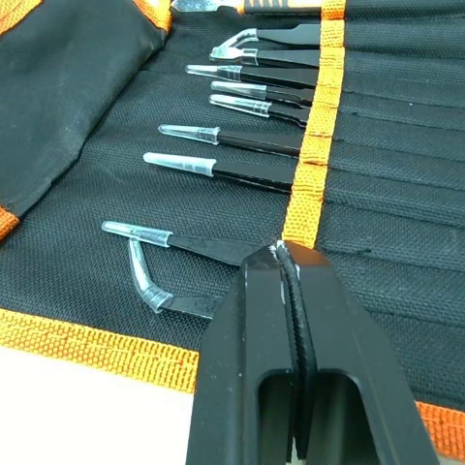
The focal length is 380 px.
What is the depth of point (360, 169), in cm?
12.3
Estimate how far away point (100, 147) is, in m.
0.140
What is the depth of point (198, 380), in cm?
5.8
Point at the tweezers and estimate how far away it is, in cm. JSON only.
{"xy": [276, 178], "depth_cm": 12.0}
